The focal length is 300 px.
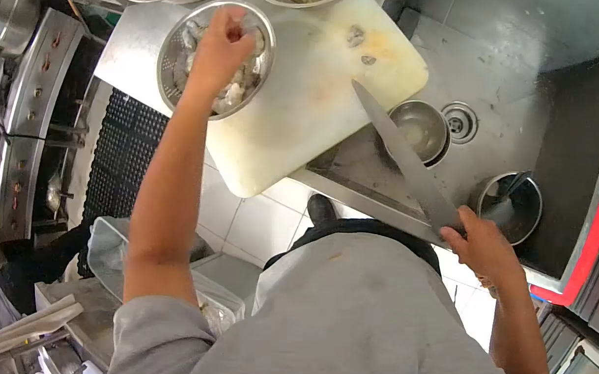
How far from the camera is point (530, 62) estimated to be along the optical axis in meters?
0.621

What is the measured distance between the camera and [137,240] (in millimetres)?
291

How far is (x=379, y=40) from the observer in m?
0.443

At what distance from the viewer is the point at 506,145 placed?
2.261ft

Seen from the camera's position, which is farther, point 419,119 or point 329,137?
point 419,119

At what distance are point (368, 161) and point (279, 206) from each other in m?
0.714

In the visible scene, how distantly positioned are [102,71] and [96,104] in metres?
1.305

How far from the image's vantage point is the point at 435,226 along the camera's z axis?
16.32 inches

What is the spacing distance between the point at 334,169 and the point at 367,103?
1.127 ft

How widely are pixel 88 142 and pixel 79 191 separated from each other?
364mm

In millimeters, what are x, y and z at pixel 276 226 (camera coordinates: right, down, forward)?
(-105, 181, 1382)

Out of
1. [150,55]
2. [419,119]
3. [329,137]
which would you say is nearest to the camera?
[329,137]

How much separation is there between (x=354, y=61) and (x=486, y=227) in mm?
324

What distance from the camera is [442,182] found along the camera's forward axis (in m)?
0.745

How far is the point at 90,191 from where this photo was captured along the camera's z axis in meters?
1.667

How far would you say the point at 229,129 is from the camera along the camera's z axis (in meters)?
0.513

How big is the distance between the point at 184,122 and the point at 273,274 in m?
0.296

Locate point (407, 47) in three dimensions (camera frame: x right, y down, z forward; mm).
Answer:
(176, -228, 436)

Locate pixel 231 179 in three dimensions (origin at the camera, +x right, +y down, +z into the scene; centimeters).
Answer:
(-11.7, -1.2, 51.1)

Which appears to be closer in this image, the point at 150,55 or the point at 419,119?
the point at 150,55

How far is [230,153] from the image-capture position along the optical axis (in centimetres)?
51.1

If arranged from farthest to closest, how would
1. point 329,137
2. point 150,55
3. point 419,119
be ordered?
1. point 419,119
2. point 150,55
3. point 329,137
